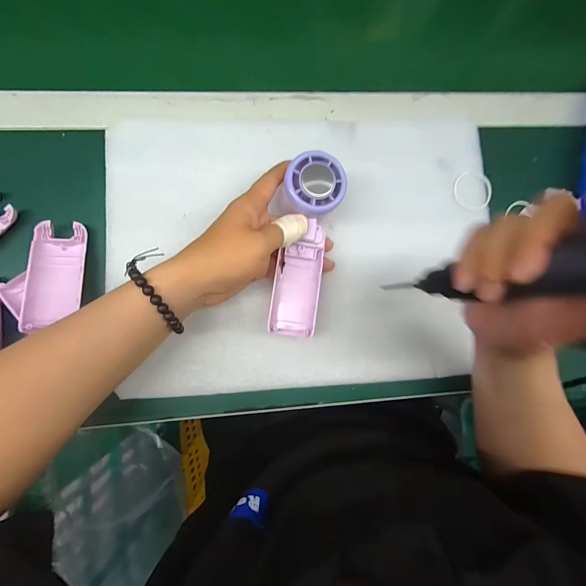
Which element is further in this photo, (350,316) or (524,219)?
(350,316)

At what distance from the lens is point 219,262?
0.811ft

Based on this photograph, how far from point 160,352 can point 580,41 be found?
925 mm

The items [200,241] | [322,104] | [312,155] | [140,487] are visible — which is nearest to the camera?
[200,241]

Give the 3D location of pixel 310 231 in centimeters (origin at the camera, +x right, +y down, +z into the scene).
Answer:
(1.6, -5.8, 30.5)

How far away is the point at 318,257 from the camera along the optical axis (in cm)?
31.3

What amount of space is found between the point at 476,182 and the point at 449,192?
0.034 m

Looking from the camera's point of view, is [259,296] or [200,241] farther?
[259,296]

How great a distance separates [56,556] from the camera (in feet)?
0.881

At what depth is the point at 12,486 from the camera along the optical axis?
199 mm

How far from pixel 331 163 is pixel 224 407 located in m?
0.259

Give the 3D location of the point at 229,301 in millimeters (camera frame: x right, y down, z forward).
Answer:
(-63, 8, 321)

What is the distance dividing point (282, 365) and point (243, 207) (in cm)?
15.6

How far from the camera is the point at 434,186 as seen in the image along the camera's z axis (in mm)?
356

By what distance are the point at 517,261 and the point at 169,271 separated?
227mm

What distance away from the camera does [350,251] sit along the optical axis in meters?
0.340

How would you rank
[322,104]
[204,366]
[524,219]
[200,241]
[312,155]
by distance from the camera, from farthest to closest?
1. [322,104]
2. [204,366]
3. [312,155]
4. [200,241]
5. [524,219]

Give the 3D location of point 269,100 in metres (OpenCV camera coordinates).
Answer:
(-0.026, -0.210, 0.355)

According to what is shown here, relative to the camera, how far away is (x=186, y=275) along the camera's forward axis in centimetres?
24.7

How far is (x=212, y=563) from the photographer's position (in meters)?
0.201

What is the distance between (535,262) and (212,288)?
0.210m

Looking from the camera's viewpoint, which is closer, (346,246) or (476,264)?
(476,264)

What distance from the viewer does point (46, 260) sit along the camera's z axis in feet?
0.994
